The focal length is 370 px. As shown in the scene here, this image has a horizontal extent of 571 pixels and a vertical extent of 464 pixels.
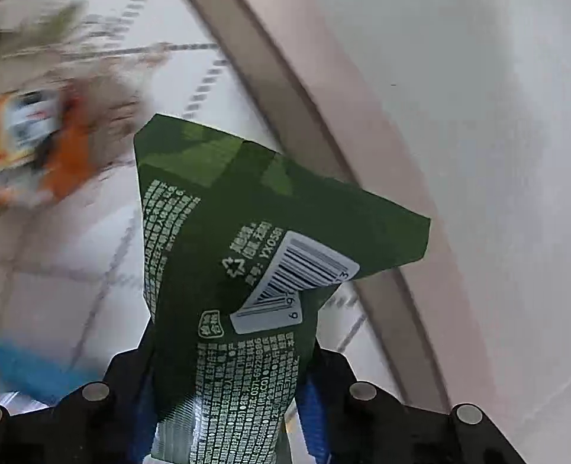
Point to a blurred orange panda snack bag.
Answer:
[17, 147]

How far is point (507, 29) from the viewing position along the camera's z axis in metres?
0.137

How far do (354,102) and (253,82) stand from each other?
43 millimetres

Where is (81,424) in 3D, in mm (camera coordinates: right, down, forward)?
(-40, 40, 58)

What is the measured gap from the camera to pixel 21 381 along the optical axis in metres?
0.134

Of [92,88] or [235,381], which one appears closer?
[235,381]

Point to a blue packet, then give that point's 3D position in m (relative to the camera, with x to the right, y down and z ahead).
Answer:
[35,371], at (-0.119, 0.070, 0.138)

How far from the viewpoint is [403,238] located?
87 millimetres

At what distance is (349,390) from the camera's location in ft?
0.264

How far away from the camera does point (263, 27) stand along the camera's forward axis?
0.458 ft

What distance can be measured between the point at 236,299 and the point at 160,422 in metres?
0.044

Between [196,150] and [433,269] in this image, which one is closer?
[196,150]

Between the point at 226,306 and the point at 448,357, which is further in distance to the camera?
the point at 448,357

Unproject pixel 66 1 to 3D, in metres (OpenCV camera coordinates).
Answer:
(-0.109, -0.123, 0.137)

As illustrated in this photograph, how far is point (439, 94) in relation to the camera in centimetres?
14.2

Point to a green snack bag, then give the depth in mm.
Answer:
(242, 277), 79 mm

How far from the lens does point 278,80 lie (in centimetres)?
14.2

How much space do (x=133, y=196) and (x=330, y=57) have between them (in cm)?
10.4

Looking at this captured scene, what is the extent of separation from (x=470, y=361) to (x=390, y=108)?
124mm

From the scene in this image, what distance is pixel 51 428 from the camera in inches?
2.13
